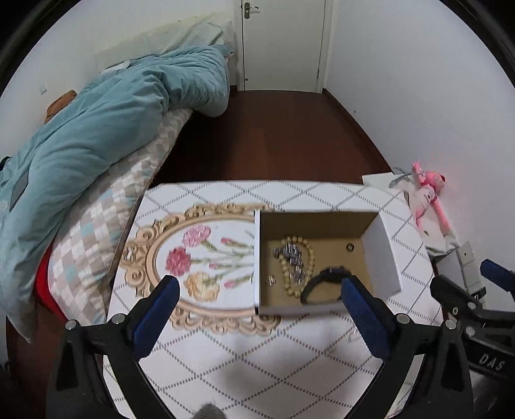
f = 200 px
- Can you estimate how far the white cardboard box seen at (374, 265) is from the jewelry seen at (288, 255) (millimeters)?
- 131 mm
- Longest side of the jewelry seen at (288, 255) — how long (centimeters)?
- 7.7 cm
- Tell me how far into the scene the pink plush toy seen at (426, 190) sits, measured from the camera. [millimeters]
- 585 mm
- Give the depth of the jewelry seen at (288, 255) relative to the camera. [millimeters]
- 276 mm
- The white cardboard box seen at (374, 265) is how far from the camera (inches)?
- 9.8 in
